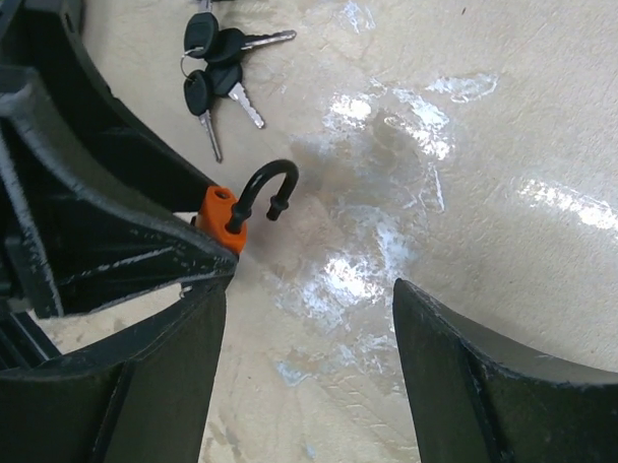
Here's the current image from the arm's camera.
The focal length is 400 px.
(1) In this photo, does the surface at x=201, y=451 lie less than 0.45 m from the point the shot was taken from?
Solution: Yes
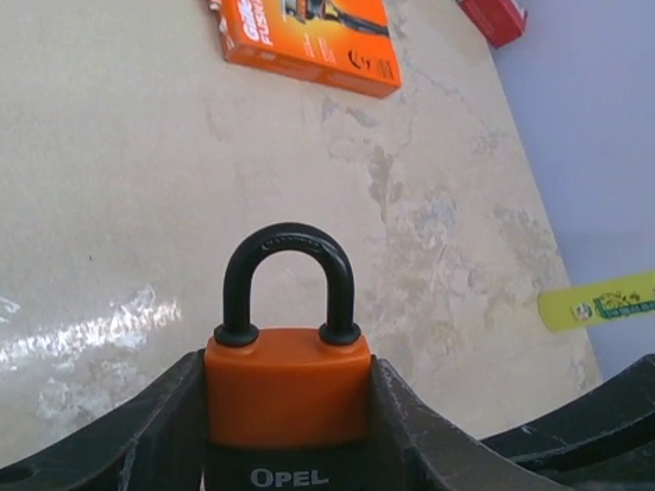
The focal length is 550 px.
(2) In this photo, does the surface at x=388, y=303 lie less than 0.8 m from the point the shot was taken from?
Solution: Yes
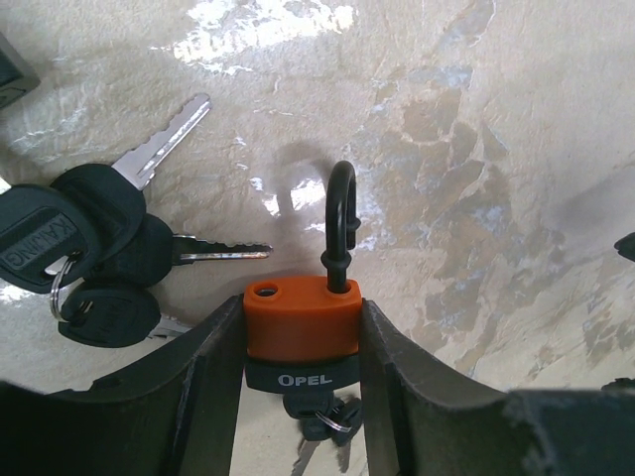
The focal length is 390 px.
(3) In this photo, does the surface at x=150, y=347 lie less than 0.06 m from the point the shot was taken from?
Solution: No
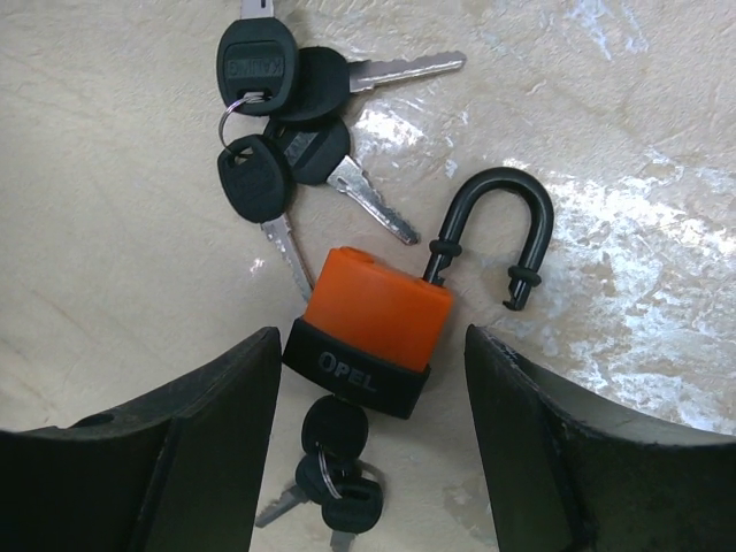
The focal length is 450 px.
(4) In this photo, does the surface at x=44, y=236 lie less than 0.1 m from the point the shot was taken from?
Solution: No
